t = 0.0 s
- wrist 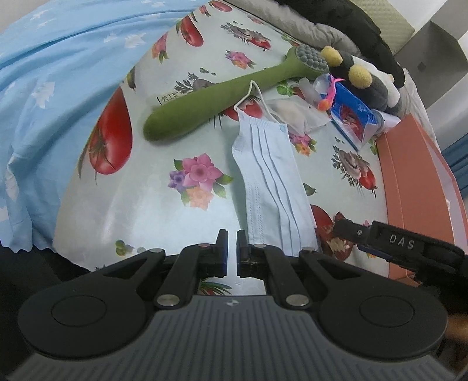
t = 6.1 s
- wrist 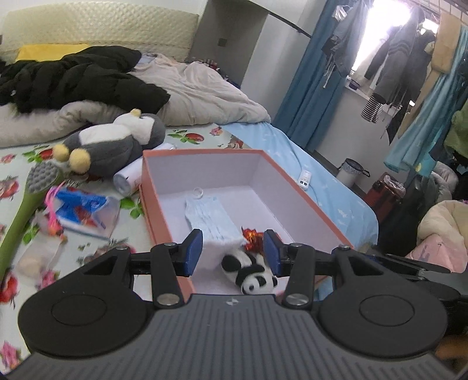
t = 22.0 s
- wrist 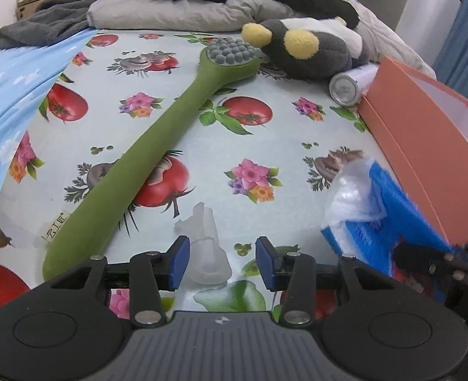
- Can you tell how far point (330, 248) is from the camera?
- Roughly 222 mm.
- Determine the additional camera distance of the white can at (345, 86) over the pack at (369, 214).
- Around 217 mm deeper.
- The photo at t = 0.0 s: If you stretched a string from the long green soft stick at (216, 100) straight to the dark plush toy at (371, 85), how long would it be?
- Estimated: 364 mm.
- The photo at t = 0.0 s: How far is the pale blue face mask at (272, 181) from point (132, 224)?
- It comes to 146 mm.
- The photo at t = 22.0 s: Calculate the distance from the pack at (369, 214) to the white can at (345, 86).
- Approximately 308 mm.
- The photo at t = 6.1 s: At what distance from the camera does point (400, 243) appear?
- It's about 1212 mm away.
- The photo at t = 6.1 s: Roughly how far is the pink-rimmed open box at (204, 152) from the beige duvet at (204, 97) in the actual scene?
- 544 mm
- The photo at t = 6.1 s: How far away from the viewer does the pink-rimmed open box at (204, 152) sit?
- 484 mm, roughly.
